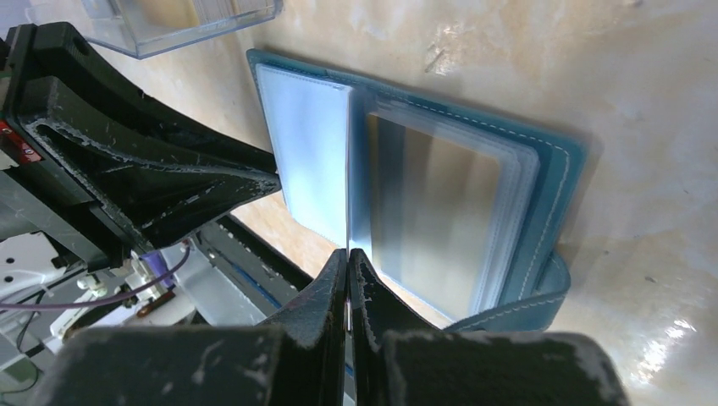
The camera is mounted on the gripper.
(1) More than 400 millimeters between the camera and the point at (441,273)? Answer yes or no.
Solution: no
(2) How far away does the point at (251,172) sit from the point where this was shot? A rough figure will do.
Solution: about 206 millimeters
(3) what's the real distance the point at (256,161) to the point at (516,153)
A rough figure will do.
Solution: about 151 millimeters
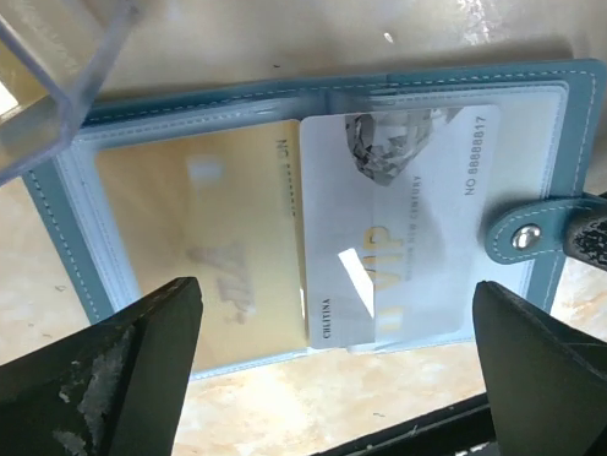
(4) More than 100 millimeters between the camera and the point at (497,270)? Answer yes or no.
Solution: yes
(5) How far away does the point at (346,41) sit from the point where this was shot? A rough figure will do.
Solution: about 136 millimeters
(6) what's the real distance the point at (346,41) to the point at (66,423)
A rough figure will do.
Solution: about 106 millimeters
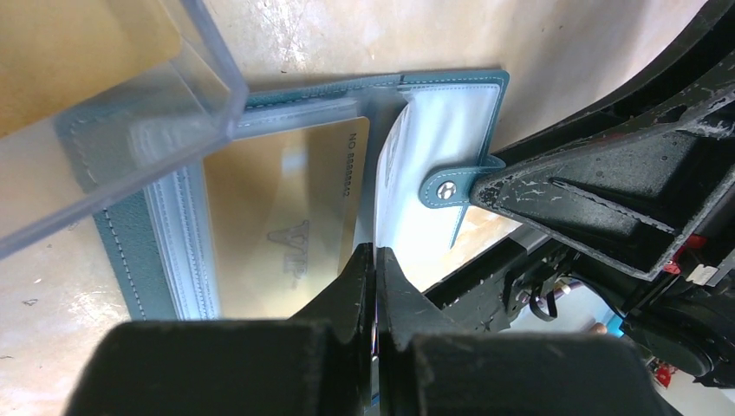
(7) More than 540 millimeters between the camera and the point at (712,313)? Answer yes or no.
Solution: no
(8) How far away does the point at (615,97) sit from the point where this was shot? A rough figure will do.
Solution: about 165 millimeters
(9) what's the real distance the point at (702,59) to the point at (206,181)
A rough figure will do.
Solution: about 192 millimeters
